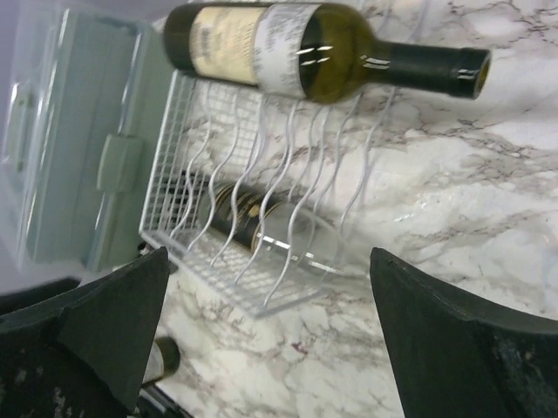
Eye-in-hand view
* **the wine rack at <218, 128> forward separation from fingertips along the gripper's axis:** 37.8 cm
* **required lateral move for the wine rack:** Left
* **end effector tip to the wine bottle at <316, 52> distance:** 16.3 cm
